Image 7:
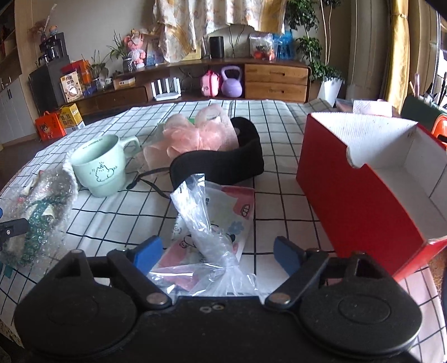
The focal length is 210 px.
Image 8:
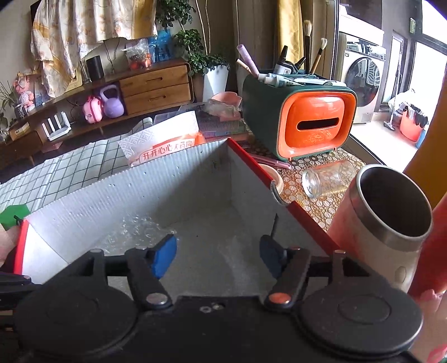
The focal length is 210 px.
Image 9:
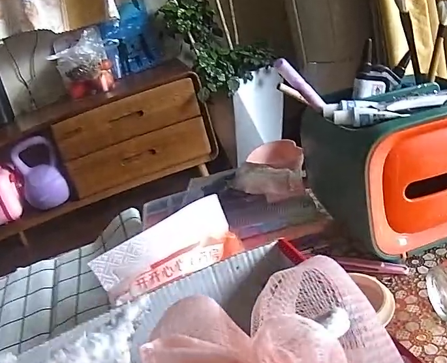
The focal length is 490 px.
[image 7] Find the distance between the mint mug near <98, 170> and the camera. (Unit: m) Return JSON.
{"estimate_m": 0.24}

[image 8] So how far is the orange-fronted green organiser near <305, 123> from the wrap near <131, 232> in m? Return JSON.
{"estimate_m": 0.30}

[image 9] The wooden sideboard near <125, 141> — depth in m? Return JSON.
{"estimate_m": 1.59}

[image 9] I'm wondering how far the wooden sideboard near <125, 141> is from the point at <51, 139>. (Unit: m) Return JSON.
{"estimate_m": 0.25}

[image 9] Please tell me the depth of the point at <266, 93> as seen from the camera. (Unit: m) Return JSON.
{"estimate_m": 1.66}

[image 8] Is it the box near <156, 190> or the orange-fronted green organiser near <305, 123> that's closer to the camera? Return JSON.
{"estimate": "box"}

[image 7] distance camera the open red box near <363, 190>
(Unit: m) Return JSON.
{"estimate_m": 0.15}

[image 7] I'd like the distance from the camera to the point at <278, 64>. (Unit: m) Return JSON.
{"estimate_m": 1.27}

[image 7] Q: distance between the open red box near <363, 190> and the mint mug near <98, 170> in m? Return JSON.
{"estimate_m": 0.30}

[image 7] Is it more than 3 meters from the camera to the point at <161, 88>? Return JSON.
{"estimate": false}

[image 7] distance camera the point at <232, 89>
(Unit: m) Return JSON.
{"estimate_m": 1.46}

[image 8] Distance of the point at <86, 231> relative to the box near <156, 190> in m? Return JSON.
{"estimate_m": 0.11}

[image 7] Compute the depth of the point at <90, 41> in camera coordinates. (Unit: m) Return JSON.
{"estimate_m": 1.44}

